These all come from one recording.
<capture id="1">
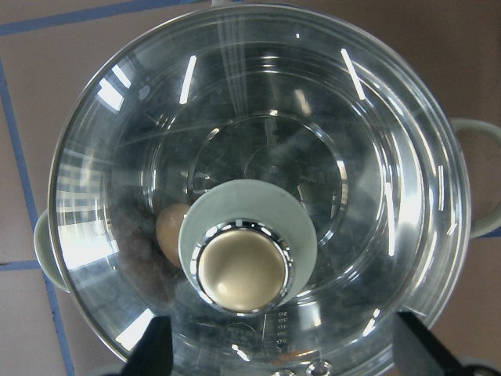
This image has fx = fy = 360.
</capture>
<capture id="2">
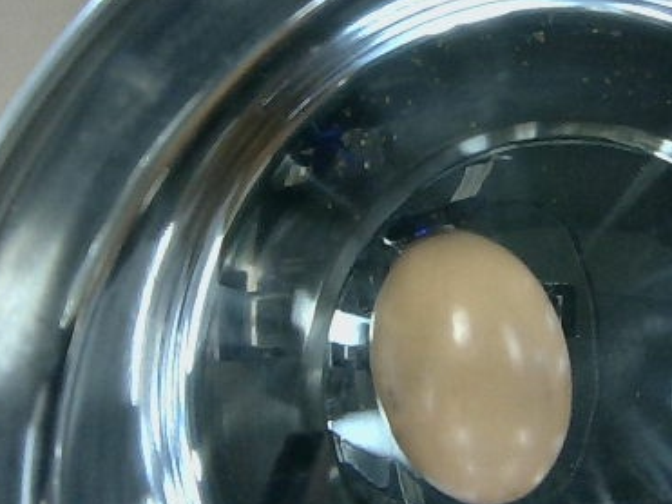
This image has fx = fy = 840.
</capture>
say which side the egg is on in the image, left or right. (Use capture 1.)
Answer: left
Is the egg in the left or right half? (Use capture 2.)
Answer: right
